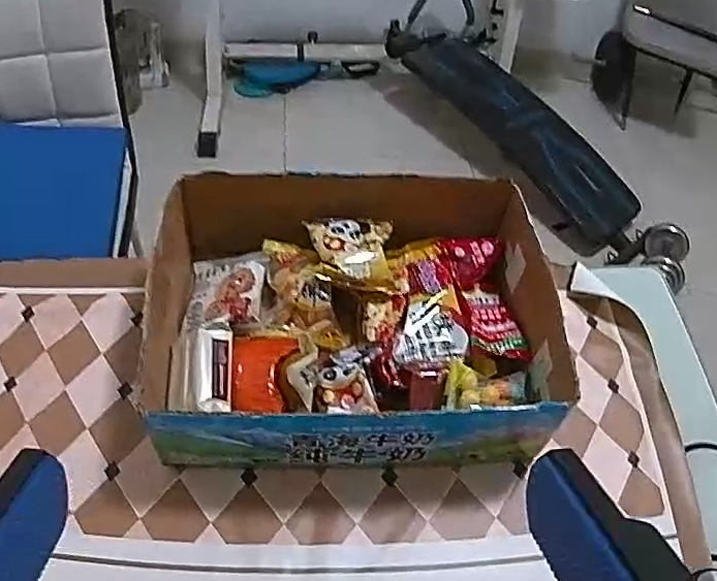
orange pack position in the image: column 258, row 372
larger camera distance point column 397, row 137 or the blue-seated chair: point column 397, row 137
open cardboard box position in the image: column 357, row 449
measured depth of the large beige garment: large beige garment not found
